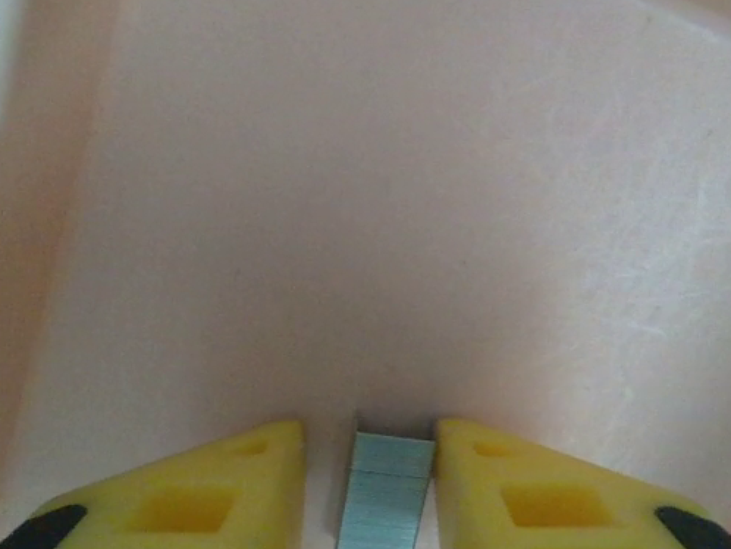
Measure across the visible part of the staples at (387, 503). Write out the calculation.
Actual span: about 1.2 cm
Edges: (345, 496), (422, 509)
Span in the image = sqrt((422 - 345)^2 + (509 - 496)^2) = 78 px
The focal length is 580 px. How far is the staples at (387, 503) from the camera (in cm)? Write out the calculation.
Distance = focal length * actual span / span in the image = 580 * 1.2 / 78 = 8.9 cm
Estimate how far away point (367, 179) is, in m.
0.08
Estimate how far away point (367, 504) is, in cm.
9.0
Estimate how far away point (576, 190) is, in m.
0.08
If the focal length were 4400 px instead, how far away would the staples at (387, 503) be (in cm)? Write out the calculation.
Distance = focal length * actual span / span in the image = 4400 * 1.2 / 78 = 67.7 cm
